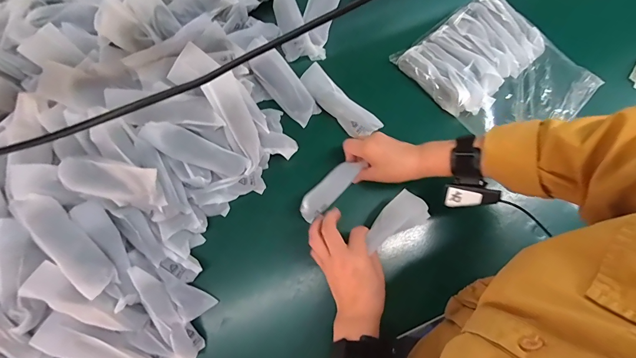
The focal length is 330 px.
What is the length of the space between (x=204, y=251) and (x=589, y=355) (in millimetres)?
470

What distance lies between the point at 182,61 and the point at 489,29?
0.501 meters

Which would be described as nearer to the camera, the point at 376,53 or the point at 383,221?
the point at 383,221

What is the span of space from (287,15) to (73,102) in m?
0.355

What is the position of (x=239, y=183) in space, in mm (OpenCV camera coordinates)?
(-122, 7, 514)

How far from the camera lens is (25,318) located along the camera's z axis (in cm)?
42.6

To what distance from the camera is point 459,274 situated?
52.4 cm

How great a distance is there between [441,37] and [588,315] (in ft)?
1.637

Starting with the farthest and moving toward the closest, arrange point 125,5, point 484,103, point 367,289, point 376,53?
point 376,53, point 484,103, point 125,5, point 367,289

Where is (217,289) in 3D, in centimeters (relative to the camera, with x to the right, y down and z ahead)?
(-15.6, 17.0, 51.3)

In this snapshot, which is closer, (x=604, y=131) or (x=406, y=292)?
(x=604, y=131)

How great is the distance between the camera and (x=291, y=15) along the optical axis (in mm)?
576

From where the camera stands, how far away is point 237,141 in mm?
491

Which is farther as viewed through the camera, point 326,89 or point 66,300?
point 326,89

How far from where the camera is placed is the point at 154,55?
47.5 centimetres

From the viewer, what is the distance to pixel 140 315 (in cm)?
45.6

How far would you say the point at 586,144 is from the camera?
0.329 m

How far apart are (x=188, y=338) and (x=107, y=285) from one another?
5.12 inches

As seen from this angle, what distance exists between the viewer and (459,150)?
429mm

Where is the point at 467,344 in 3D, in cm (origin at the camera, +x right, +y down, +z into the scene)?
(11.0, 12.2, 24.5)

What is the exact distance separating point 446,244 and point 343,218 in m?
0.171

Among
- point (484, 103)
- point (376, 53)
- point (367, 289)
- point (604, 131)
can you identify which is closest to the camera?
point (604, 131)

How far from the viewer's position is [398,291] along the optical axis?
0.502 metres
